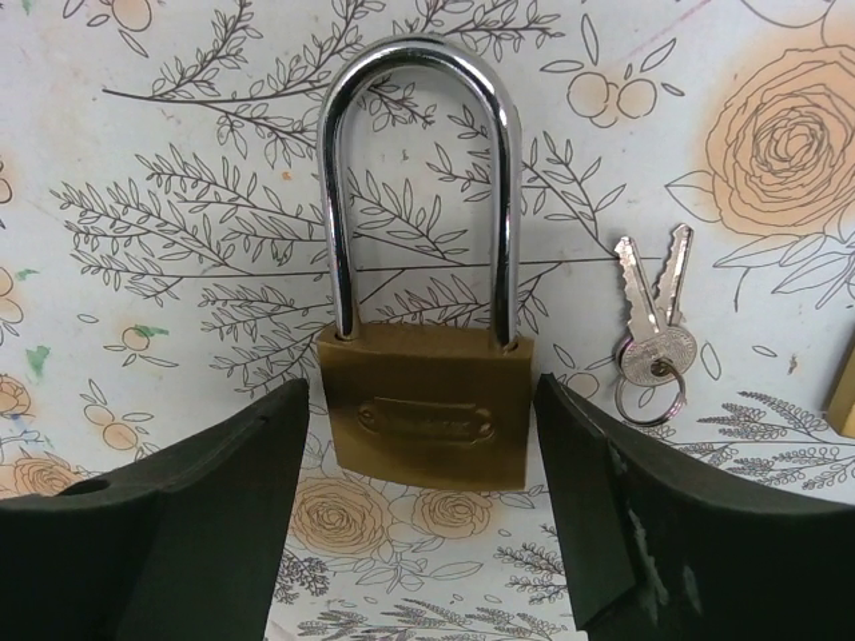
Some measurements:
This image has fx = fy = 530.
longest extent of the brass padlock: 11.5 cm
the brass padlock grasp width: 4.7 cm
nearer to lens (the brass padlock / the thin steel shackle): the thin steel shackle
